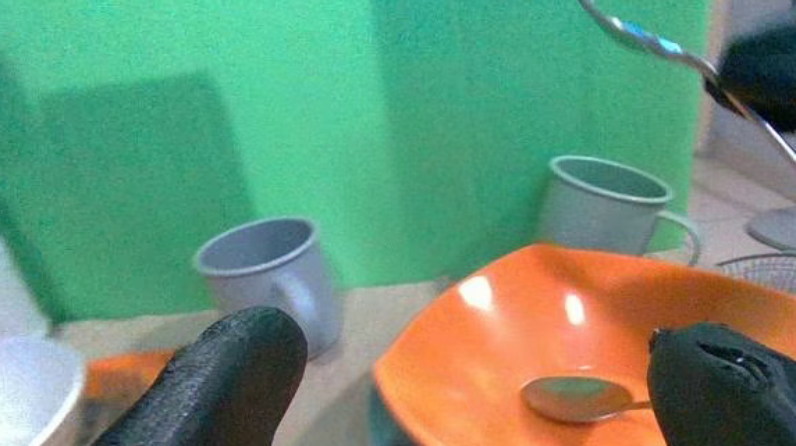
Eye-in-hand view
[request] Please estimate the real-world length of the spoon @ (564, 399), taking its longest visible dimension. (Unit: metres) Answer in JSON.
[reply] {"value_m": 0.057}
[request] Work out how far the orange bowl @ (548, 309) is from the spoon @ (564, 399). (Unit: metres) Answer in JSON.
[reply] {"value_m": 0.057}
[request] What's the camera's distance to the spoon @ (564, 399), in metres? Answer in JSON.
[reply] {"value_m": 0.307}
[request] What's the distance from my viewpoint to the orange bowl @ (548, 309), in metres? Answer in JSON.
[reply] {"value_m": 0.335}
